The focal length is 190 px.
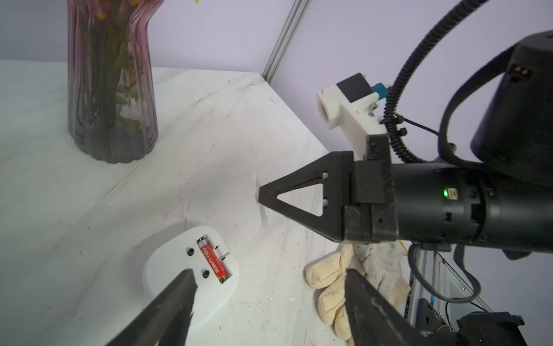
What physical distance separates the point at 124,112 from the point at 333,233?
0.875 ft

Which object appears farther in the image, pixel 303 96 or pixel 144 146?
pixel 303 96

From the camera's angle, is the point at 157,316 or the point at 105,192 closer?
the point at 157,316

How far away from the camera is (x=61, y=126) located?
27.5 centimetres

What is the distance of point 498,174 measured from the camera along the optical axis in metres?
0.128

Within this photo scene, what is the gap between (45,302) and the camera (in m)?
0.179

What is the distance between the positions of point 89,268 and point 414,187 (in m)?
0.315

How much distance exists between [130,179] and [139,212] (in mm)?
53

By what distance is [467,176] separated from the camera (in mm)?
132

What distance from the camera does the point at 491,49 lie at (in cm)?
40.9

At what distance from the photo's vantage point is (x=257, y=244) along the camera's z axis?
12.47 inches

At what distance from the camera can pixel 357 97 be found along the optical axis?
0.179 m

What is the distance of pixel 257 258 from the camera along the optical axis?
0.302 m

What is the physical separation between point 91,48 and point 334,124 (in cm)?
24.7

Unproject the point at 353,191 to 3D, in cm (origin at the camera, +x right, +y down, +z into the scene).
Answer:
(5.6, 1.3, 13.3)

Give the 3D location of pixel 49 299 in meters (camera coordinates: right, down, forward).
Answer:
(-0.209, 0.113, 0.181)

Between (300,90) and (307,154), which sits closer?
(307,154)
